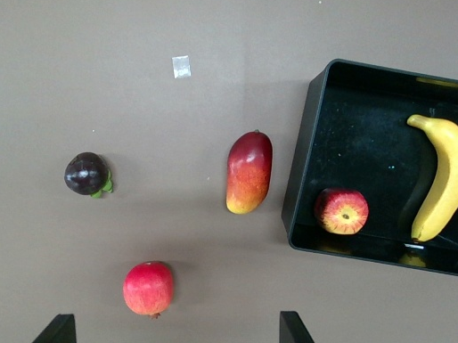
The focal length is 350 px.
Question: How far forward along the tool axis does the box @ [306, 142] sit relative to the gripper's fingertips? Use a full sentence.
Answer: In the pointing direction, the distance still to close between the jaws and the box @ [306, 142] is 29.3 cm.

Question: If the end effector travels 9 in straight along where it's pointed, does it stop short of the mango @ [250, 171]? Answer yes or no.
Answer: yes

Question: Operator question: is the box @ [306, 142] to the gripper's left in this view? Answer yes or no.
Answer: no

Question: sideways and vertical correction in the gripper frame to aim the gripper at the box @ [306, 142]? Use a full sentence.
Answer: The in-plane displacement from the gripper axis to the box @ [306, 142] amounts to 14.5 cm to the right and 9.8 cm up.

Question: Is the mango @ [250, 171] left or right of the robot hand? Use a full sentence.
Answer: The lateral correction needed for the mango @ [250, 171] is to the right.

